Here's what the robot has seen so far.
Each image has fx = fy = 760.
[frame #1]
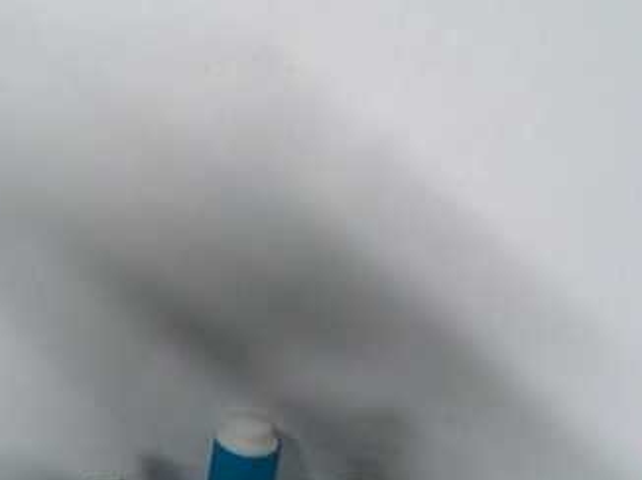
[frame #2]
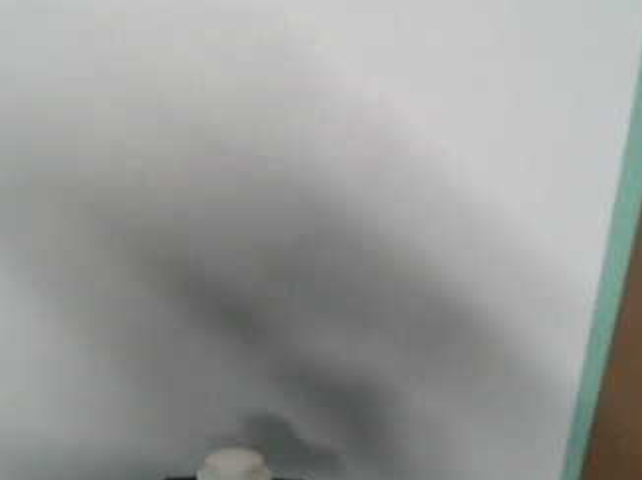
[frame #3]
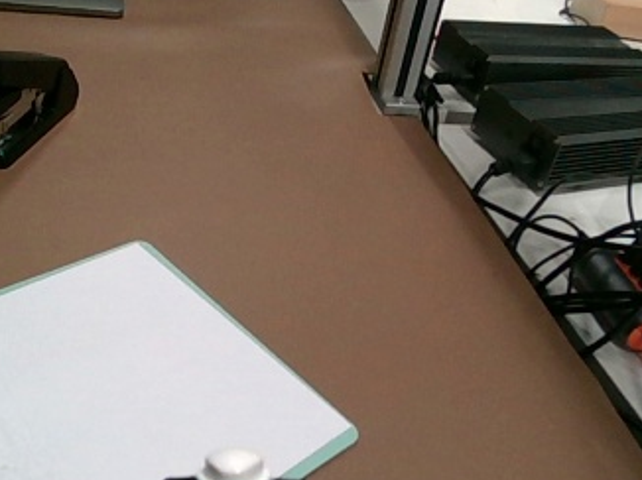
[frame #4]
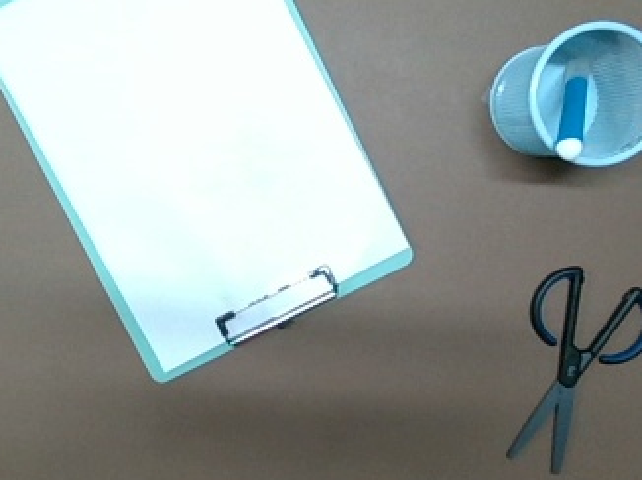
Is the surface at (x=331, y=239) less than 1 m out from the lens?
Yep
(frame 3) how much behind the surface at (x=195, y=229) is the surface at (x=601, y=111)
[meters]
0.198 m
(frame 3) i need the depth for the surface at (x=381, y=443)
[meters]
0.434 m
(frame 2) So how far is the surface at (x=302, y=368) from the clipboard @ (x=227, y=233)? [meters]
0.042 m
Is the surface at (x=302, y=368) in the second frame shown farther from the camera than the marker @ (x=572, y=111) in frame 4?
Nope
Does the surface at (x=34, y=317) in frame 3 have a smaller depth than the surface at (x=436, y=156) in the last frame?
Yep
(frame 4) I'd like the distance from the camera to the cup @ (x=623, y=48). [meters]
0.502 m
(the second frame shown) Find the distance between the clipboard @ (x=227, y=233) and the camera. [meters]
0.203 m
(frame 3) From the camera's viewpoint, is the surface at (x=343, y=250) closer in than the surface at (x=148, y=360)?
Nope
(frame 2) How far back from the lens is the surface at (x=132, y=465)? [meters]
0.209 m
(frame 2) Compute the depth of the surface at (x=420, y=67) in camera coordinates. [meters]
0.199 m
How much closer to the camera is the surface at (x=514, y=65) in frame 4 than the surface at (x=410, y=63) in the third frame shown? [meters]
0.265 m
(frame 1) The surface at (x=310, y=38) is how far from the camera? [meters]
0.182 m
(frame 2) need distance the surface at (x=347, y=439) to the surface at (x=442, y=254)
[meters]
0.057 m
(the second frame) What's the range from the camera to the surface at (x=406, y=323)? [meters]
0.206 m
